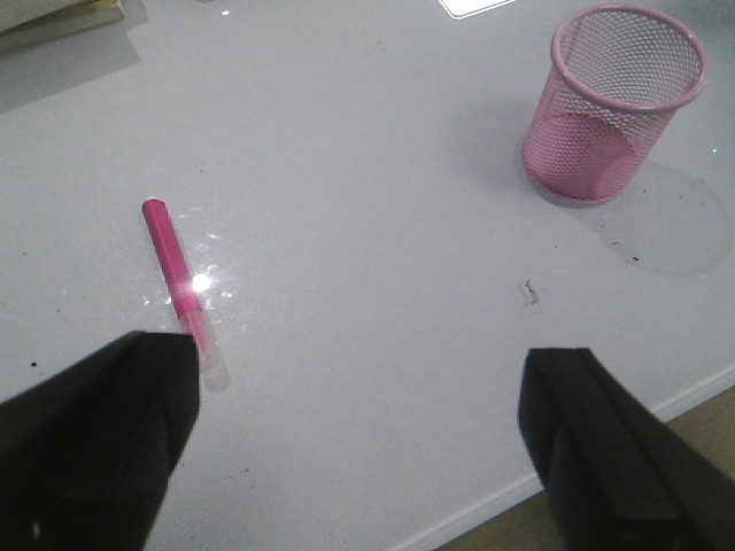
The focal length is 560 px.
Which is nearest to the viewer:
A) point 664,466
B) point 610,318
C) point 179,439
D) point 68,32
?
point 664,466

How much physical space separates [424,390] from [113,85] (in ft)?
1.173

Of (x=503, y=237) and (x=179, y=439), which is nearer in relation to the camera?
(x=179, y=439)

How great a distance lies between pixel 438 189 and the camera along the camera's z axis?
411 mm

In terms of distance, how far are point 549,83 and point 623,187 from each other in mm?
99

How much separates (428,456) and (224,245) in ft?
0.638

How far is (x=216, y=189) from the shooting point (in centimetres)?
41.7

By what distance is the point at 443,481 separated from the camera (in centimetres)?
31.2

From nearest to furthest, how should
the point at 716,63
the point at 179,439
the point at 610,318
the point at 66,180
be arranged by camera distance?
1. the point at 179,439
2. the point at 610,318
3. the point at 66,180
4. the point at 716,63

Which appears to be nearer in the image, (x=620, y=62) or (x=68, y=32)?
(x=620, y=62)

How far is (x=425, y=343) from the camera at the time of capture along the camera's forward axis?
13.88 inches

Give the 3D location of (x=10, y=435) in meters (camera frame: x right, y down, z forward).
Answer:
(-0.046, 0.024, 0.072)

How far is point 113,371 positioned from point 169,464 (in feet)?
0.060

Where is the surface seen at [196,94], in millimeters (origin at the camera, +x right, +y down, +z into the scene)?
(-141, -128, 465)

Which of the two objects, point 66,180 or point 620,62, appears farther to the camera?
point 66,180

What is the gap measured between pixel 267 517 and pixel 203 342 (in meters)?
0.111

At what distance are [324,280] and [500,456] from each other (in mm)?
152

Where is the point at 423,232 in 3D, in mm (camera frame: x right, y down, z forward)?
(38, -12, 393)

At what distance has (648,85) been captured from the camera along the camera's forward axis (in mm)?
370

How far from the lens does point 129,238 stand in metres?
0.398

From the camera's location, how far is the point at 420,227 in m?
0.395

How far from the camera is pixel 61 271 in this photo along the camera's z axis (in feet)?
1.265

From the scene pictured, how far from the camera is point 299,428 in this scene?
0.328m
